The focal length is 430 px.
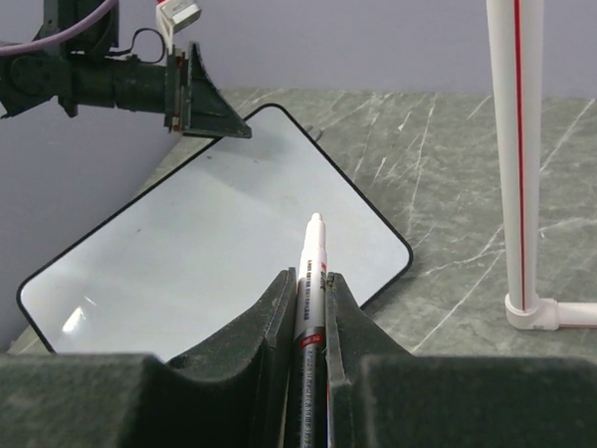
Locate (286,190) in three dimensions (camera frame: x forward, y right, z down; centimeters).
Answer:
(57.1, -1.6, -4.4)

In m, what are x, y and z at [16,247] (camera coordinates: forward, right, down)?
(0.799, -0.502, 0.042)

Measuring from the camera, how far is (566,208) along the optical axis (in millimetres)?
524

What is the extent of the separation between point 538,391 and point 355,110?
0.812m

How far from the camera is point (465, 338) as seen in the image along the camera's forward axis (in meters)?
0.482

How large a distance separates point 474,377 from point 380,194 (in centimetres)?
64.1

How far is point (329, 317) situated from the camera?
0.102 m

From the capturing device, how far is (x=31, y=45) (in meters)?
0.432

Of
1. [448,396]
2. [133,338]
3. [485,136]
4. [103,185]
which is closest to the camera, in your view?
[448,396]

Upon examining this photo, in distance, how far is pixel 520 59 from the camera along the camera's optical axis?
0.679ft

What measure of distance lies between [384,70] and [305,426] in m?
0.771

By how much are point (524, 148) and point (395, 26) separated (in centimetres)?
51.8

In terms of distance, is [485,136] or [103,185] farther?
[103,185]

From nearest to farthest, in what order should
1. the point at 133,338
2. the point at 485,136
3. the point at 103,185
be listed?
the point at 133,338 → the point at 485,136 → the point at 103,185

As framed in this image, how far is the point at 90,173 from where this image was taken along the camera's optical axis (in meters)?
0.880

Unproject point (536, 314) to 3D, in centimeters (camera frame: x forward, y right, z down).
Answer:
(42.7, 24.6, 9.3)

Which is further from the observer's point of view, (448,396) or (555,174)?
(555,174)

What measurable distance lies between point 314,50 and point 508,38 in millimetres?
669

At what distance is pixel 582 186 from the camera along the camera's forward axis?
0.532 meters

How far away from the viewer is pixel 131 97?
1.660ft

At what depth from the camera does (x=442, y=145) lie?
66.8 centimetres

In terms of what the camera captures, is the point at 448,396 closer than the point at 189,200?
Yes

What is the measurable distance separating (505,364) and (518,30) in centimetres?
21.2
